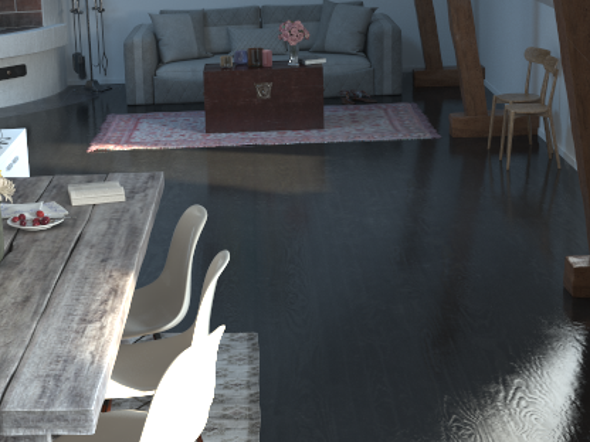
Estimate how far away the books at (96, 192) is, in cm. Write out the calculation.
Edges: (69, 195), (124, 190)
Physical span: about 21.4 cm
Apparent span = sqrt((124 - 69)^2 + (195 - 190)^2) = 55 px
Focal length: about 1260 px
Depth = focal length * physical span / apparent span = 1260 * 21.4 / 55 = 490.3 cm
